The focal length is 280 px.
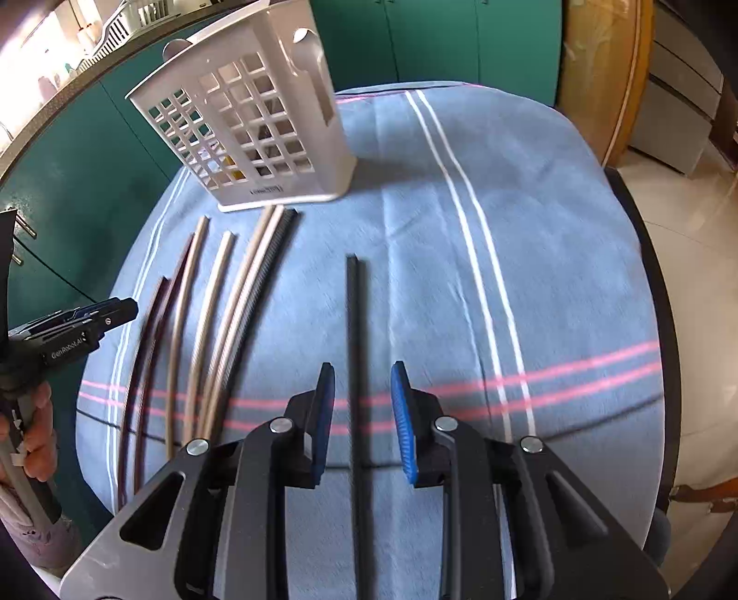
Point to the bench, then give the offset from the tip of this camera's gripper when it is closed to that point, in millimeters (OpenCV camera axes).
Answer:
(531,240), offset (109, -76, 35)

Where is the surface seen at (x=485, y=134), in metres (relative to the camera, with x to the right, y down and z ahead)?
(0.112, -0.155, 0.214)

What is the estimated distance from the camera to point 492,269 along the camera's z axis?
16.2 centimetres

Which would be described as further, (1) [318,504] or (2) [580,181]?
(2) [580,181]

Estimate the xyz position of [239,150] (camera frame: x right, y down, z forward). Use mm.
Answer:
(-94, -112, 176)

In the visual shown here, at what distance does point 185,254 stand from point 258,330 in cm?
12.9

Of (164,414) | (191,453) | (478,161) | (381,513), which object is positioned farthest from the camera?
(478,161)

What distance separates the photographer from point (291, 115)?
0.146 meters

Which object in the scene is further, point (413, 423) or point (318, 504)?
point (318, 504)

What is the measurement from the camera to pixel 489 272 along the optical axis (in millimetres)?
162

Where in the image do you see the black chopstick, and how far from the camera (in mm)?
(354,323), 165 mm

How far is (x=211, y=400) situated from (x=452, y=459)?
15.7cm

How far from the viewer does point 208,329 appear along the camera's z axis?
0.607ft

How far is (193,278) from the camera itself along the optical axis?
0.212 m

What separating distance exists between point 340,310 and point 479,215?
4.52 inches

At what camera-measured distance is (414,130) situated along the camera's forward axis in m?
0.235

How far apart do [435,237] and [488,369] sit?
91mm

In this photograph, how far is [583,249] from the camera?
0.151 m

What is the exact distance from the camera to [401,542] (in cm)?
10.3
